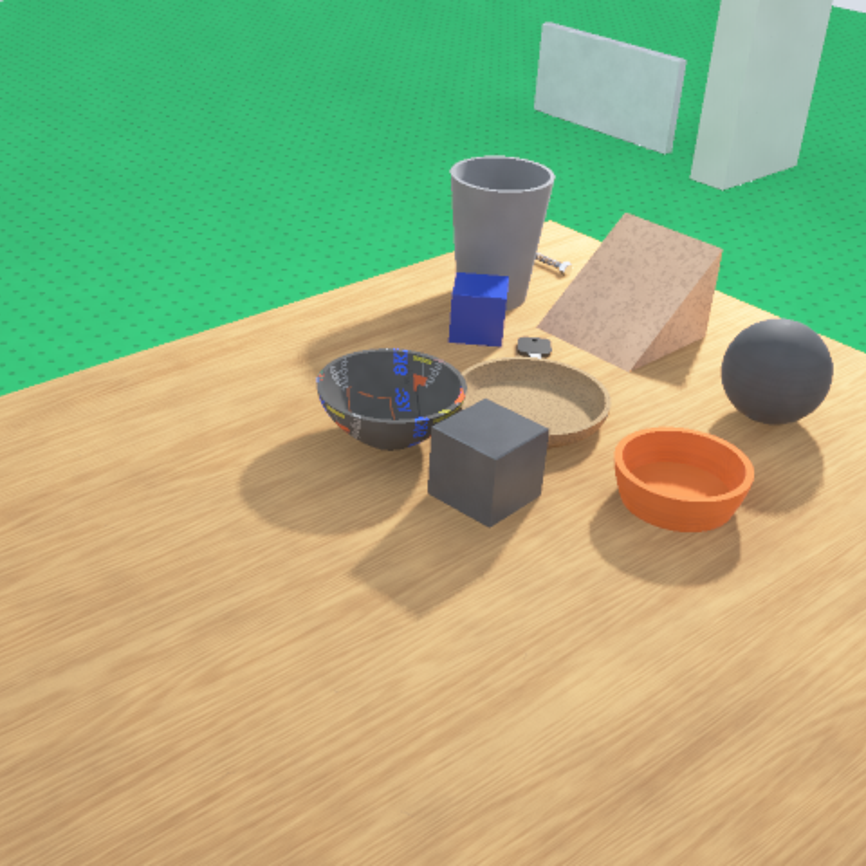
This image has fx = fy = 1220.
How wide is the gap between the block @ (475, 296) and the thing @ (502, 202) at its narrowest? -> 1.4 cm
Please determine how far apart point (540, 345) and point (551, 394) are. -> 6.7 cm
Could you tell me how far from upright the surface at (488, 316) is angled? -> 0°
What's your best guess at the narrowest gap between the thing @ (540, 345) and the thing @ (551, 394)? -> 1.0 cm
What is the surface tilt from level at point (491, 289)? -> 2°
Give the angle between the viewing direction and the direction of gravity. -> 58°
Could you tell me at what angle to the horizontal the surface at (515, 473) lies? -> 90°
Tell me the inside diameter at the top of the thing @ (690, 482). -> 6.8 cm
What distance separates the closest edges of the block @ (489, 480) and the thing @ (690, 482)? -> 3.9 cm
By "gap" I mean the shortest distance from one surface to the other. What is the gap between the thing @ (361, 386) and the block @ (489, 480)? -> 1.3 cm
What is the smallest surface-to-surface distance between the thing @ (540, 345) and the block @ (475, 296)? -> 1.0 cm
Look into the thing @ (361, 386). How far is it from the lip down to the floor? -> 3.0 cm
